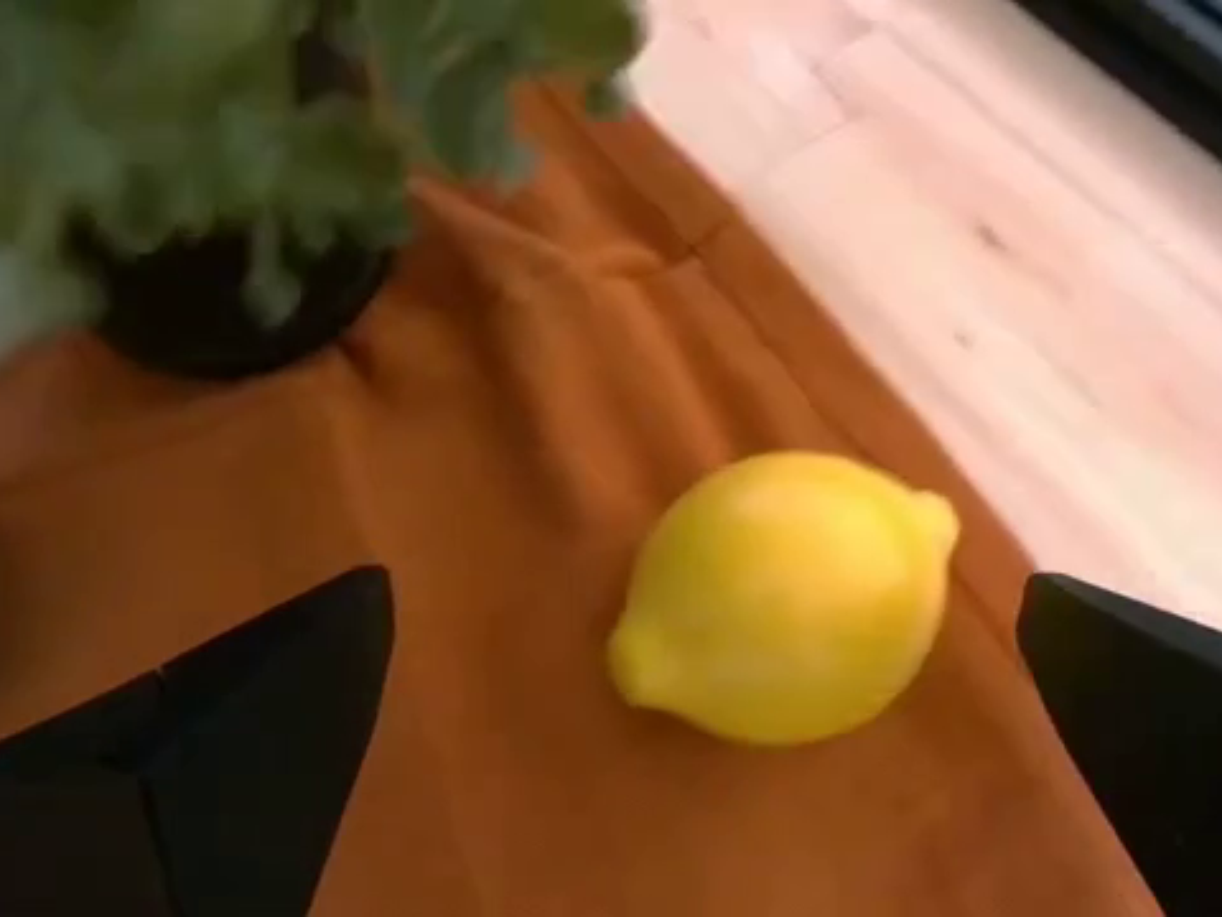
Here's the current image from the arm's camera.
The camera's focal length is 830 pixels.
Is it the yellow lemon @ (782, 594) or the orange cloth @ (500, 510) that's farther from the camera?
The orange cloth.

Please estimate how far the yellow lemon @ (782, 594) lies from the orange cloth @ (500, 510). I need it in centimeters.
5.6cm.

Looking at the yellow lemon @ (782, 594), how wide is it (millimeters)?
47mm.

